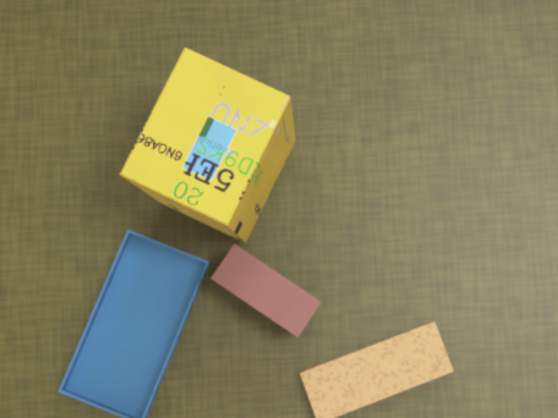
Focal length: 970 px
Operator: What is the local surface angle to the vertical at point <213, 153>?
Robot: 90 degrees.
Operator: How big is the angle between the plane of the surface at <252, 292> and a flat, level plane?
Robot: 0 degrees.
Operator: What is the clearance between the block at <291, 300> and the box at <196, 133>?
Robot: 4 mm.
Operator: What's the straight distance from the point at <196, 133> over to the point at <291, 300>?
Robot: 132 mm.
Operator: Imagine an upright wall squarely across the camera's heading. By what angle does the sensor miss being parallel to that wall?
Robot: 84 degrees.
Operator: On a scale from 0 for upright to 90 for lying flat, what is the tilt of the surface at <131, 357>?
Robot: 90 degrees.
